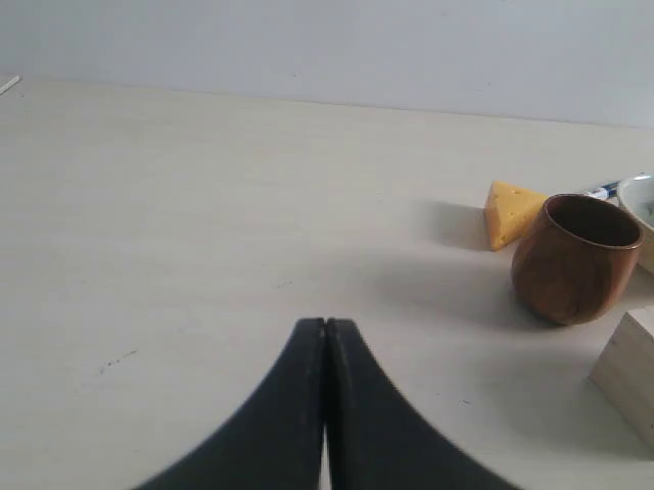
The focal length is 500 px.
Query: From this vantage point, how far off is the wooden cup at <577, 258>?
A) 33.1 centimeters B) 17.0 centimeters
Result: A
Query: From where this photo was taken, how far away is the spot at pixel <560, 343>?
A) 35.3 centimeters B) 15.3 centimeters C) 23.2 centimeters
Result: A
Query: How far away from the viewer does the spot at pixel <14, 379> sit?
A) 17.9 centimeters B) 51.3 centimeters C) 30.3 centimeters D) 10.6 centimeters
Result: C
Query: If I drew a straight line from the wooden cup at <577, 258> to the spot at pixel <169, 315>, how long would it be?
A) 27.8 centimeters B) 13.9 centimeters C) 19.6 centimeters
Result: A
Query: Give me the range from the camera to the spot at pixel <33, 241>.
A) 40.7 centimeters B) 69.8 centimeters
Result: A
